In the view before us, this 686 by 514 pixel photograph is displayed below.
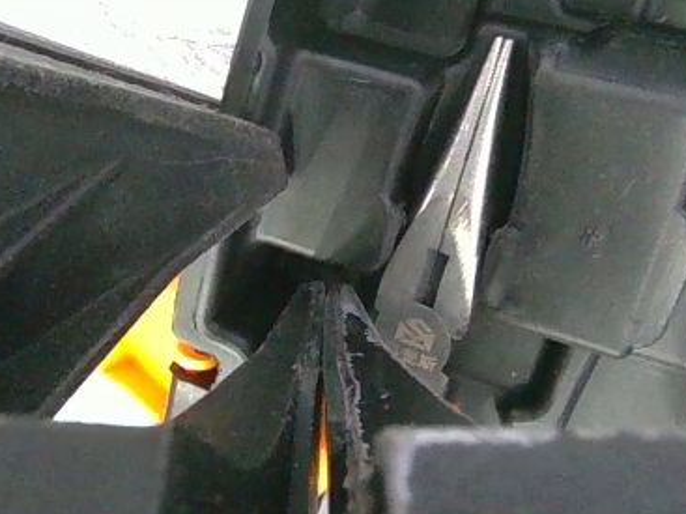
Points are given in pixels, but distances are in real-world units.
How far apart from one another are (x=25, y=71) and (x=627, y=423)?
0.132m

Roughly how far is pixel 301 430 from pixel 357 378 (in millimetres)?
17

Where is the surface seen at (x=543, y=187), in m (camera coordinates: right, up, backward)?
(0.034, 0.012, -0.124)

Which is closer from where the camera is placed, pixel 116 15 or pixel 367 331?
pixel 367 331

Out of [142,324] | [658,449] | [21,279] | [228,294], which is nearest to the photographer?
[658,449]

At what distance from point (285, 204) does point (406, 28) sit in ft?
0.133

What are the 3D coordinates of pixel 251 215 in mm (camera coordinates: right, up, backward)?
(-16, 7, -128)

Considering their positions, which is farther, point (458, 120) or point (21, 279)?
point (458, 120)

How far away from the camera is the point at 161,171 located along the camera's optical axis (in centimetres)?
11.1

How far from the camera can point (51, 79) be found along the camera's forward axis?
0.090m

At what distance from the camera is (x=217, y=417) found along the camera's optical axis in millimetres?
82

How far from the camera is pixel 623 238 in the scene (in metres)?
0.124

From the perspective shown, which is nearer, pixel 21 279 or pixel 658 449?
pixel 658 449

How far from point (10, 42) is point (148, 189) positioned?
2.8 centimetres

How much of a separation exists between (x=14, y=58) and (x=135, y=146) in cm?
2.4

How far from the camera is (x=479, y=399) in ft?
0.520

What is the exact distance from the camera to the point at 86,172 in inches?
4.02

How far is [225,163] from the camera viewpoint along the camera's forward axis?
120 millimetres

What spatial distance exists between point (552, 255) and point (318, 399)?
56 millimetres

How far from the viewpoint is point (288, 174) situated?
0.133 m

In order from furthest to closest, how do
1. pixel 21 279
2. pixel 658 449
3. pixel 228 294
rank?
pixel 228 294
pixel 21 279
pixel 658 449

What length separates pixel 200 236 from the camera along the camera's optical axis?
0.396ft

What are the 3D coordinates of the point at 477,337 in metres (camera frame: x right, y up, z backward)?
(0.028, -0.017, -0.154)
